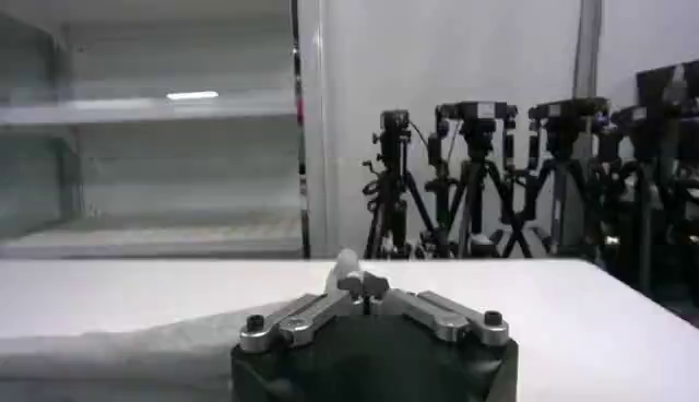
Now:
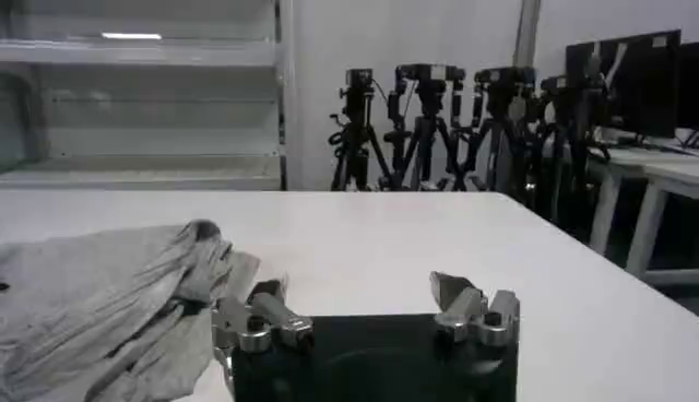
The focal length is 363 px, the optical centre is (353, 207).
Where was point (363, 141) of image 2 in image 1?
[400, 191]
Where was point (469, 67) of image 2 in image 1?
[521, 103]
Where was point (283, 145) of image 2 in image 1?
[305, 199]
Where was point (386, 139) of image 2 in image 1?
[427, 187]
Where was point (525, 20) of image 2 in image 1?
[584, 48]
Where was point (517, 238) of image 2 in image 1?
[632, 351]
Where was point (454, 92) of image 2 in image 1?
[506, 131]
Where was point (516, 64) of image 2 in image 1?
[577, 97]
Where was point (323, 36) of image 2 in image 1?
[358, 81]
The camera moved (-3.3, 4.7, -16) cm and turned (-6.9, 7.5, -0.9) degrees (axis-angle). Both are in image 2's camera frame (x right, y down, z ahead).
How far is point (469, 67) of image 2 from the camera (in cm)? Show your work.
Same point in image 1: (521, 103)
Lens distortion: small
Without the rotation = (521, 103) rotated by (6.9, -7.5, 0.9) degrees = (474, 63)
Parallax in x = 474 − 469 = 5 px, too small to triangulate
Depth ≈ 168.8 cm
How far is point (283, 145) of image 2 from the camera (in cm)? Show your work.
Same point in image 1: (305, 199)
Lens distortion: small
Without the rotation = (305, 199) rotated by (6.9, -7.5, 0.9) degrees = (255, 153)
Parallax in x = 255 − 283 = -28 px
Pixels from centre = 255 − 353 = -98 px
Depth = (focal length × move right − pixels from centre × move ahead) ÷ parallax = (363 × (-3.3) − (-98) × (-16)) ÷ (-28) = (-1197.9 − 1568) ÷ (-28) = -2765.9 ÷ (-28) = 98.8 cm
